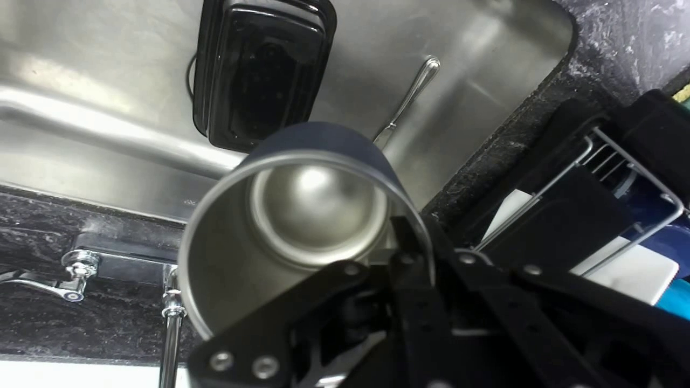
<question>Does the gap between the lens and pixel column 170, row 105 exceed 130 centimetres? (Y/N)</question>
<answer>N</answer>
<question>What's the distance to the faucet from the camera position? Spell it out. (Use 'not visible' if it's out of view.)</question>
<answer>forty-three centimetres</answer>
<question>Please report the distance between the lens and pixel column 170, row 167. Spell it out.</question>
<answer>fifty-six centimetres</answer>
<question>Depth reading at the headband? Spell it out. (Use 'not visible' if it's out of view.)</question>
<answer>not visible</answer>
